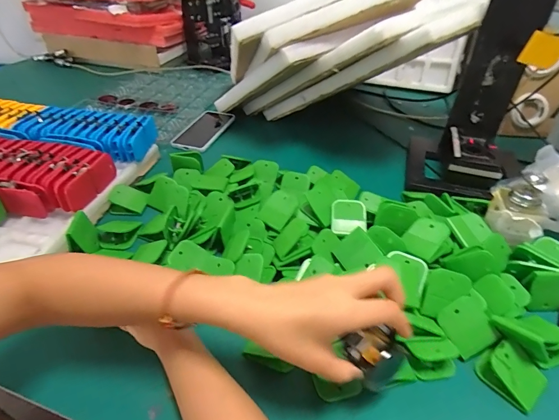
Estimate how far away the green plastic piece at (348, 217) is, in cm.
47.8
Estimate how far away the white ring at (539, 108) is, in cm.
74.7
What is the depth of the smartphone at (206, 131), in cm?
77.8
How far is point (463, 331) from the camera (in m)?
0.372
